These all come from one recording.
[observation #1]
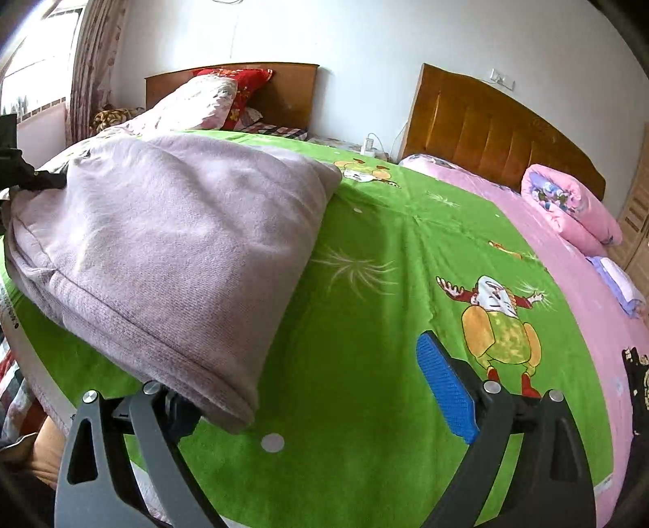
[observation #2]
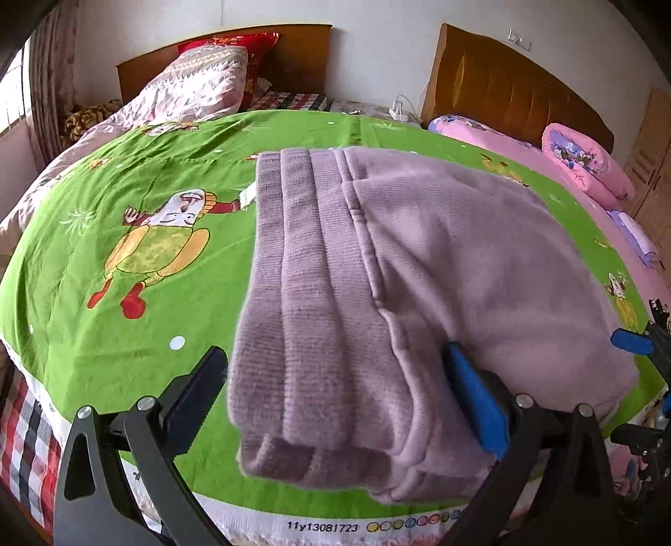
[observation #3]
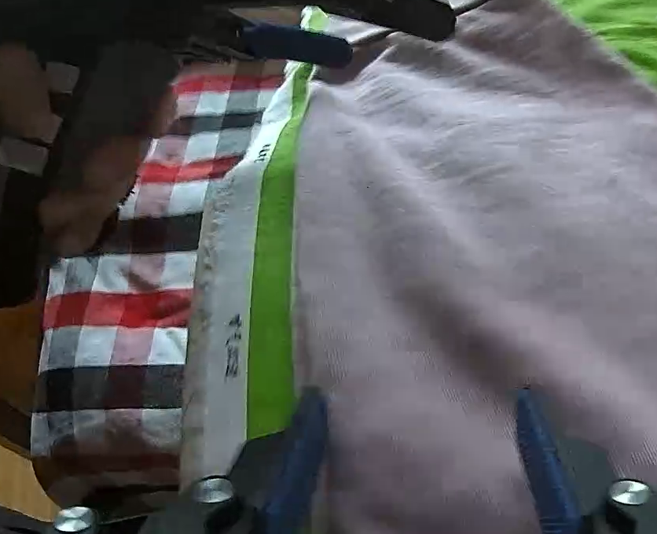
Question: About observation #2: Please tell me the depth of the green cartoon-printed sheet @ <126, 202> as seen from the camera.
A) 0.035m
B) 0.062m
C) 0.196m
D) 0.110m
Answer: C)

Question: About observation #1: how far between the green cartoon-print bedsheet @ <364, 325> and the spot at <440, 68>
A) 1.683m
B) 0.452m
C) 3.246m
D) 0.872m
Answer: A)

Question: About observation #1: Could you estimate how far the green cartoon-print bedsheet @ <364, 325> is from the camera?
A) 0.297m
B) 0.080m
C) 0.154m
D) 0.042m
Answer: C)

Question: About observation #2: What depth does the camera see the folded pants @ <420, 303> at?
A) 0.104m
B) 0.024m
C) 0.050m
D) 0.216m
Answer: A)

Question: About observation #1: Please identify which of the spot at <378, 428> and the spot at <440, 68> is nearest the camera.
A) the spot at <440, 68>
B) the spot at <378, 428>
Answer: B)

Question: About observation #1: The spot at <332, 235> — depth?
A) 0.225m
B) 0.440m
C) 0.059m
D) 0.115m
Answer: A)

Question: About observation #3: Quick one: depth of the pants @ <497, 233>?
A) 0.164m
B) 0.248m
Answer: A)

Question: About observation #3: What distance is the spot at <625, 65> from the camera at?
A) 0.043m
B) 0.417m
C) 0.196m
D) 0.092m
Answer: C)

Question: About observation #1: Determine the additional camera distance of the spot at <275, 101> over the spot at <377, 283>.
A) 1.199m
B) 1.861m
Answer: A)

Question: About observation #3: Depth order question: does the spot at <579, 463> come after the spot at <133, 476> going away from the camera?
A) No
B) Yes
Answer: A)

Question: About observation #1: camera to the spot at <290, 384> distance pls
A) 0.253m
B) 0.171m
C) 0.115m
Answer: C)

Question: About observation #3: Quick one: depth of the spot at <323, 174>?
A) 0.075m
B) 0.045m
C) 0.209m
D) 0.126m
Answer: C)

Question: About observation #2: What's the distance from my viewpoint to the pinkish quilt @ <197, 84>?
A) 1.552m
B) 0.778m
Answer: B)

